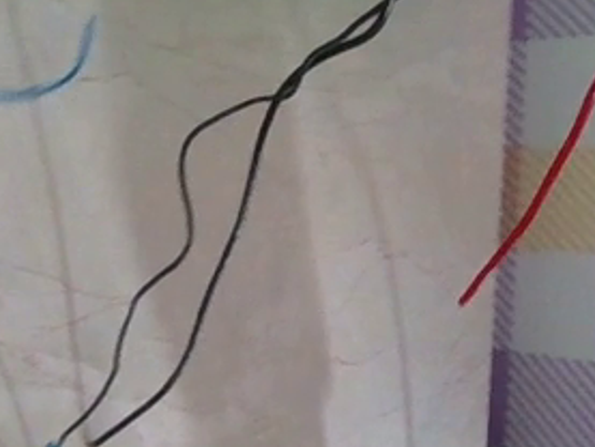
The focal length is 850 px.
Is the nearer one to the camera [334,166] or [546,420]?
[334,166]

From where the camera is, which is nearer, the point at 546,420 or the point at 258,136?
the point at 258,136

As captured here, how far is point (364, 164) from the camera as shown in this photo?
1.532 ft

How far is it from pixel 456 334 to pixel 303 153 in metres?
0.236

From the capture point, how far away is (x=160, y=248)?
331 millimetres

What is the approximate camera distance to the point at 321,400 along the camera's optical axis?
0.442 m

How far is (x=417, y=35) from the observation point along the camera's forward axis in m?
0.513

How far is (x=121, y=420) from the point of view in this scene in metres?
0.318

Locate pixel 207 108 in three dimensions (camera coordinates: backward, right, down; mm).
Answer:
(-351, -38, -48)

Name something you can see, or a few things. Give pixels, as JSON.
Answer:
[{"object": "thin black cable", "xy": [185, 170]}]

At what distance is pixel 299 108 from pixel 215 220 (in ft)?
0.272

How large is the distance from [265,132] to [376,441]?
0.697ft

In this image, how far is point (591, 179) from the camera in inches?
27.29

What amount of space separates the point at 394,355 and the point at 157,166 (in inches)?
9.41

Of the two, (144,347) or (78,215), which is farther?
(144,347)

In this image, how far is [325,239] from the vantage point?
17.23 inches

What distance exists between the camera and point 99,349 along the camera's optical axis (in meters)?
0.306

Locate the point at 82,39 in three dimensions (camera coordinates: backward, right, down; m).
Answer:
(-0.292, -0.075, -0.064)
